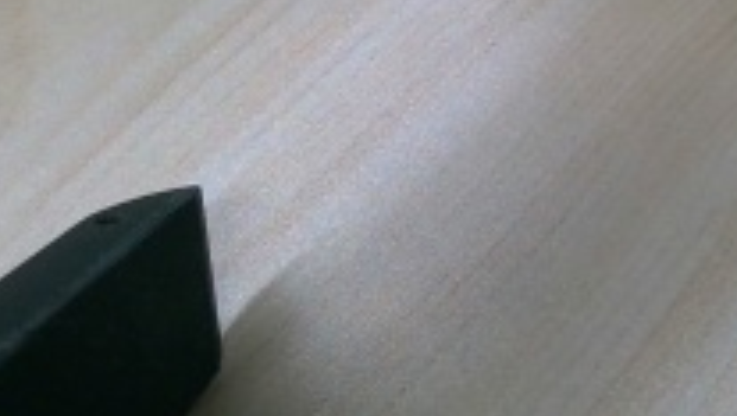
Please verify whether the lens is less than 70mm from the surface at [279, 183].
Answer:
no
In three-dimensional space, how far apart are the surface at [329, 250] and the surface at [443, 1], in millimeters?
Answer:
43mm
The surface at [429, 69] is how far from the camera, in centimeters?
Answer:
The surface at [429, 69] sits about 11.4cm away.
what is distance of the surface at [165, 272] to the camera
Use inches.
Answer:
3.1in from the camera.
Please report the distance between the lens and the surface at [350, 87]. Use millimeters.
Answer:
Its depth is about 115mm.
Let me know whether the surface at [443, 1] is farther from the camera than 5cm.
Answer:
yes
